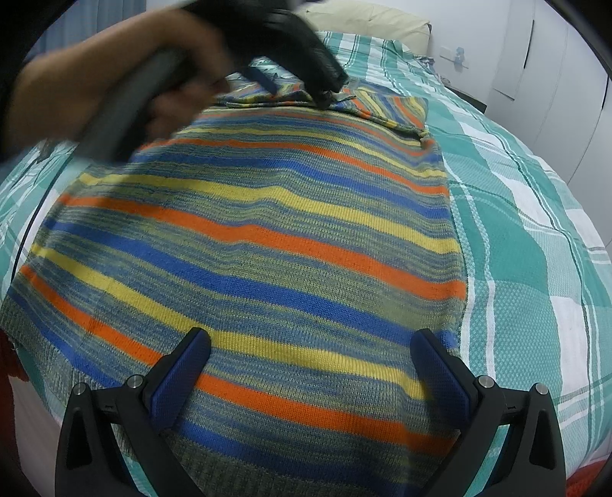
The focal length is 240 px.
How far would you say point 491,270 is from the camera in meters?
0.110

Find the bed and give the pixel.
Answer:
(536, 237)

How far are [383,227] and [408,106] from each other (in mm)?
273

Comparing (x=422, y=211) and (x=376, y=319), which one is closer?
(x=376, y=319)

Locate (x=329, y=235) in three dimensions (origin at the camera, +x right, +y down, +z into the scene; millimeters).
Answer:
(10, -12, 111)

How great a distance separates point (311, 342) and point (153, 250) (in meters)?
0.092

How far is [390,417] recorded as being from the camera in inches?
2.76

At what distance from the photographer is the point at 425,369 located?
8.0cm

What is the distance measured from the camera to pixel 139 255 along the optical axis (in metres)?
0.101

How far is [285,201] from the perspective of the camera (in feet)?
0.392

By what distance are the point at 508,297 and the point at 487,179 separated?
0.144m

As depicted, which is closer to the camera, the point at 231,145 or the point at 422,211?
the point at 422,211

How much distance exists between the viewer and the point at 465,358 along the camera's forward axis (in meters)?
0.085

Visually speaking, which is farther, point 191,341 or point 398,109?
point 398,109

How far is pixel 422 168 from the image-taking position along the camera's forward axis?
168mm

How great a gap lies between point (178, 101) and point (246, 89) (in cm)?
24.4

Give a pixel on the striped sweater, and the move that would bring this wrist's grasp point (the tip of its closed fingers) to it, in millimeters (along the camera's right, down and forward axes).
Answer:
(253,245), offset (-27, -44, -24)

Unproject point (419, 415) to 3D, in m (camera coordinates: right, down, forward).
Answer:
(0.045, 0.062, 0.071)

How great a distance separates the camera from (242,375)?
80 millimetres
